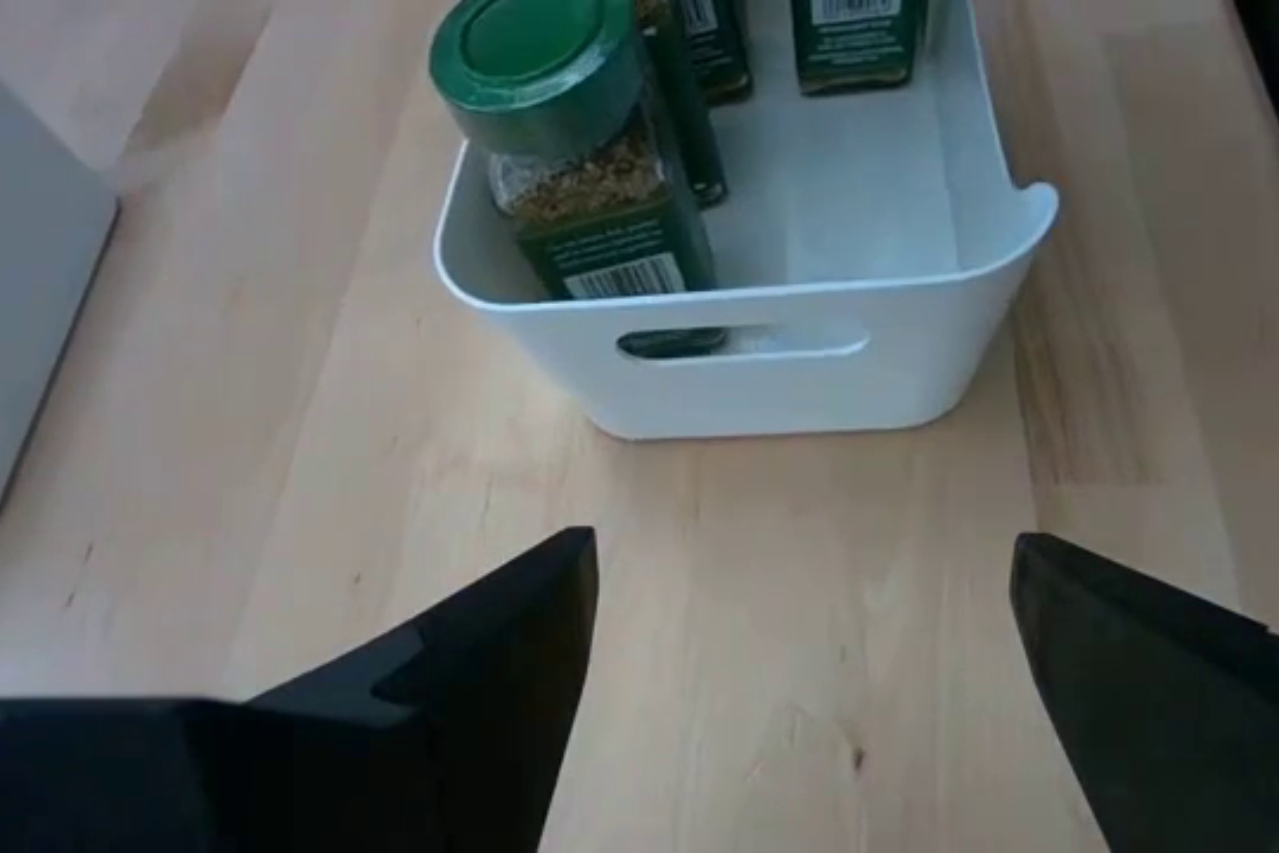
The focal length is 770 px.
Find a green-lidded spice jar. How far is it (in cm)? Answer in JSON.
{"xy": [538, 60], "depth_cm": 15.2}
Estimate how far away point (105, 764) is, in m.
0.036
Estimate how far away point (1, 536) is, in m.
0.263
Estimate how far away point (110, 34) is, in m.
0.396
